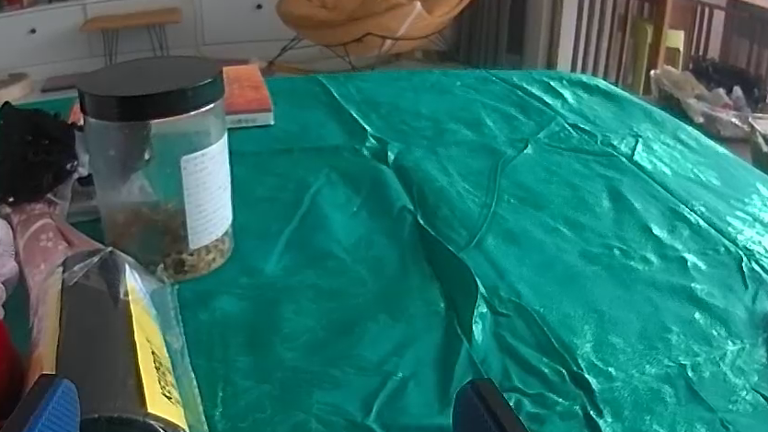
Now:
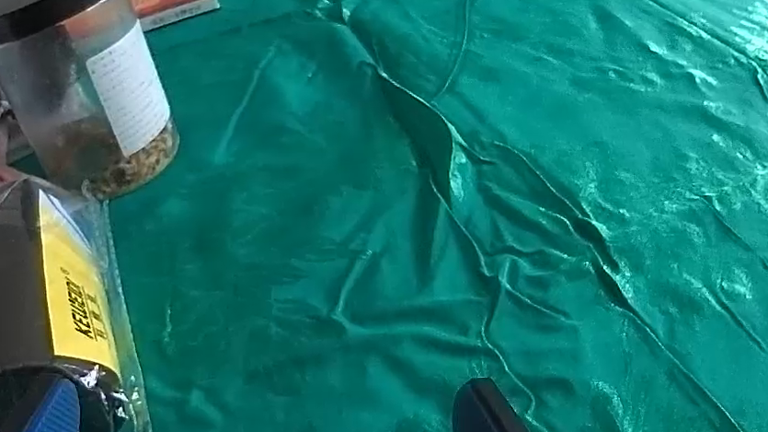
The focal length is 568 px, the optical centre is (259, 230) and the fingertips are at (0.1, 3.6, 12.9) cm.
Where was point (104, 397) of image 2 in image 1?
out of view
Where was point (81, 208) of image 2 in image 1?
[156, 288]
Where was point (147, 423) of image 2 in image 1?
out of view
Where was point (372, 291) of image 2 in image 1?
[400, 407]
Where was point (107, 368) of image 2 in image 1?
out of view
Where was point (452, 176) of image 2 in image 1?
[475, 321]
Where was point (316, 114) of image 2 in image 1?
[359, 247]
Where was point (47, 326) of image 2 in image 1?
[140, 386]
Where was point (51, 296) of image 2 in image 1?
[141, 361]
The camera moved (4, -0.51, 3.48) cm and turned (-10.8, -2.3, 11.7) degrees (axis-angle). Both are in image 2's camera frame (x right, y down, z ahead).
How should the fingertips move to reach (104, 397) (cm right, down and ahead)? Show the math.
Match in image 1: out of view, so can't triangulate
Depth by eye ~ 16.4 cm
Right of the camera ~ -4.8 cm
Down from the camera ~ 5.1 cm
From the fingertips = (right, down, depth) - fingertips = (-4.8, 5.1, 16.4) - (0.1, 3.6, 12.9) = (-4.9, 1.5, 3.5) cm
If I closed now, would that point be between the fingertips? no
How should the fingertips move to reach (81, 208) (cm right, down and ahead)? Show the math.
Match in image 1: (156, 288)
Lens distortion: small
Without the rotation = (156, 288) rotated by (10.8, 2.3, -11.7) degrees = (183, 199)
Shift in x = 183 - 81 = 102 px
Pixels from centre = 183 - 259 = -76 px
Depth = (focal length * move right - pixels from centre * move ahead) / shift = (568 * 4 - (-76) * 3.48) / 102 = (2272 - (-264.48)) / 102 = 2536.48 / 102 = 24.9 cm
Right of the camera ~ -8.1 cm
Down from the camera ~ -1.0 cm
From the fingertips = (right, down, depth) - fingertips = (-8.1, -1.0, 24.9) - (0.1, 3.6, 12.9) = (-8.2, -4.6, 12.0) cm
If I closed now, would that point be between the fingertips? no
